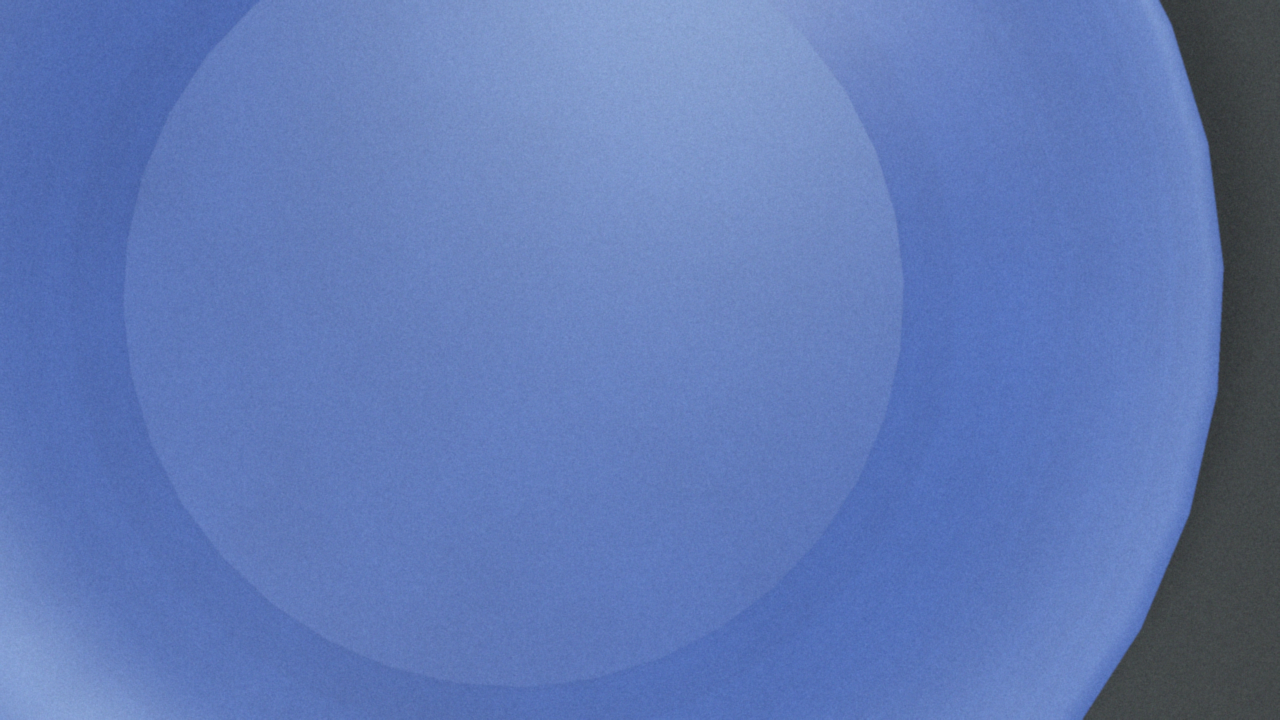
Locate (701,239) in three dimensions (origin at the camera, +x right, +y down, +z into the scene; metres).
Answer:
(0.009, -0.018, 0.354)

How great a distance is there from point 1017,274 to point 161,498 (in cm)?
13.1

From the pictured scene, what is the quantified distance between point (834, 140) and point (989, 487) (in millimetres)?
57

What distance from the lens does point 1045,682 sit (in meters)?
0.34

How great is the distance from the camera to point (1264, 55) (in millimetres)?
359

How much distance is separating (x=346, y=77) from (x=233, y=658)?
3.46 inches

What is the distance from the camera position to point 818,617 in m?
0.35

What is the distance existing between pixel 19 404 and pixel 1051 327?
15.1 centimetres

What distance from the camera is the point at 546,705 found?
1.154 ft

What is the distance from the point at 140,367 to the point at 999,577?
13.1 cm

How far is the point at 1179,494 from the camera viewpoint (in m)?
0.34

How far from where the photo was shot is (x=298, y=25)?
35.5 cm

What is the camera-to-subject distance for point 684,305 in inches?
13.94

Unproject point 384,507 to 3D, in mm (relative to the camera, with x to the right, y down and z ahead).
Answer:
(-38, 22, 353)

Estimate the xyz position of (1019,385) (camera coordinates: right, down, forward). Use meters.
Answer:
(0.056, 0.004, 0.347)

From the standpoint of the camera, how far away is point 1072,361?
0.34 metres

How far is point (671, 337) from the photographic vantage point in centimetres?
35.4

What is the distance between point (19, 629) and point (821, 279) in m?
0.13
